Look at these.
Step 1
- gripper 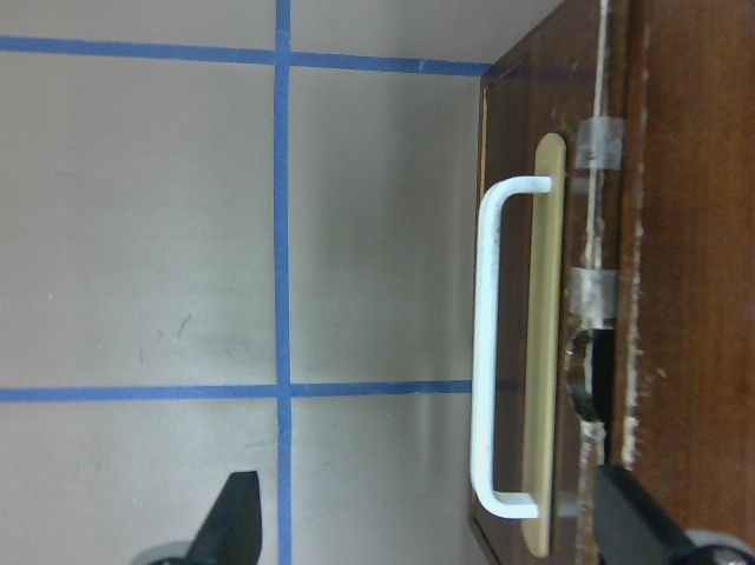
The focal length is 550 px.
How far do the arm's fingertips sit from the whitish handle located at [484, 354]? The distance from the fingertips to the whitish handle located at [484, 354] is 4.3 inches.
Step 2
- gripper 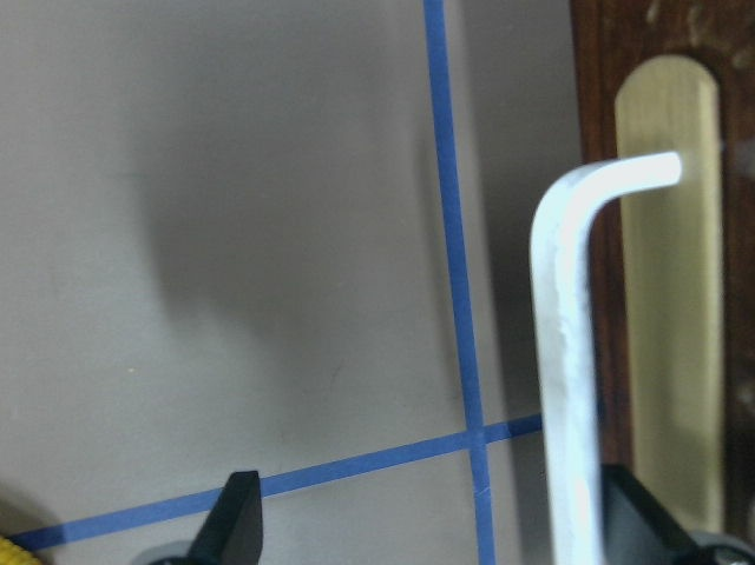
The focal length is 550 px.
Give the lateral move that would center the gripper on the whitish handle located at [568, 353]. Laterally, the whitish handle located at [568, 353] lies away from the gripper tips by 1.3 inches to the right.
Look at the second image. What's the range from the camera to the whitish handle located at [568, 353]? The whitish handle located at [568, 353] sits 5.3 inches from the camera.
